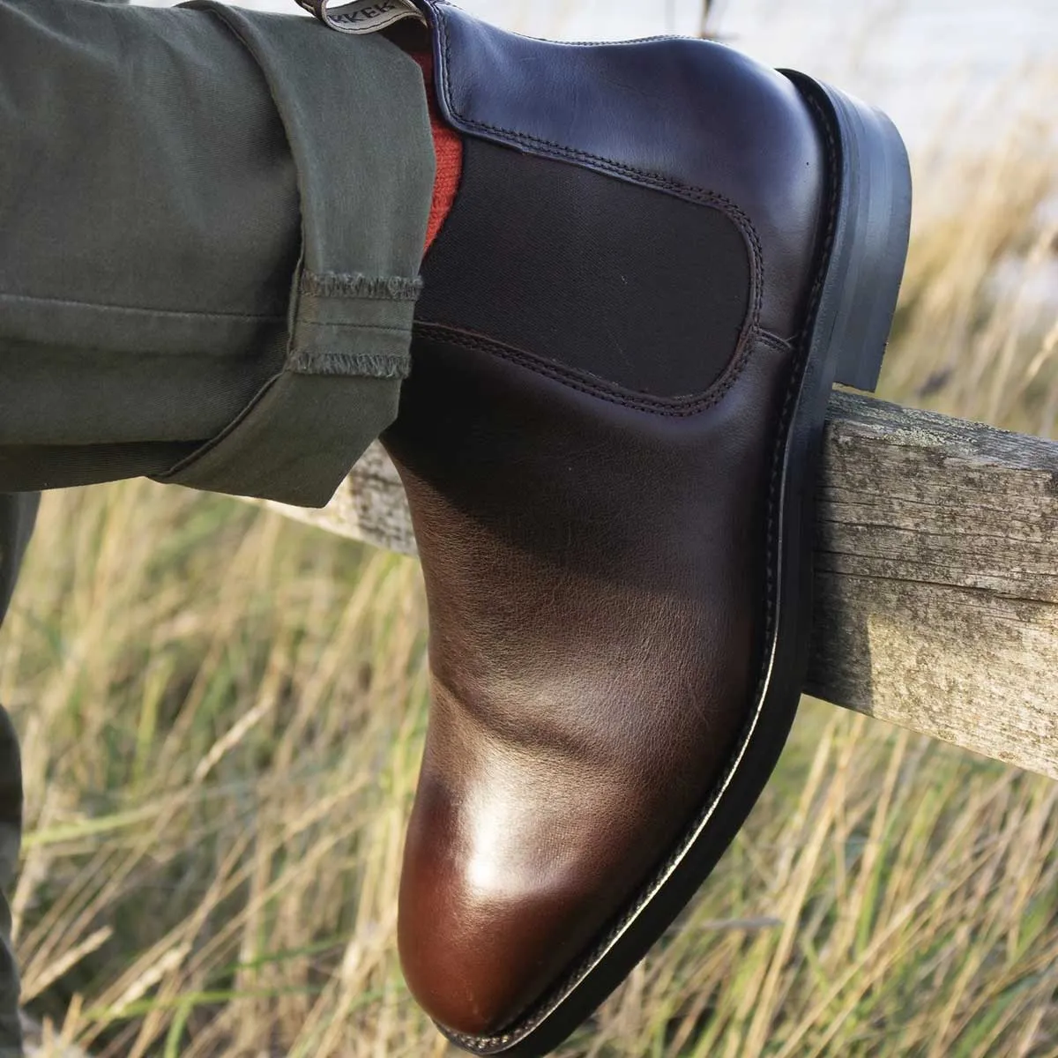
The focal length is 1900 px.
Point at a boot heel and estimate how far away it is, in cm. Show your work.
Location: (862, 234)
Endpoints: (859, 101), (859, 387)
Size in pixels = 387 - 101 = 286 px
True size: about 8.3 cm
Depth = focal length * true size / size in pixels = 1900 * 8.3 / 286 = 55.1 cm
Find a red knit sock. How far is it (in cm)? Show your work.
Location: (441, 152)
Endpoints: (428, 52), (428, 249)
Size in pixels = 249 - 52 = 197 px
True size: about 5.3 cm
Depth = focal length * true size / size in pixels = 1900 * 5.3 / 197 = 51.1 cm
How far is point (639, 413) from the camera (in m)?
0.53
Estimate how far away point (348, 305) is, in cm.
47.8
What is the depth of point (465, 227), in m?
0.51
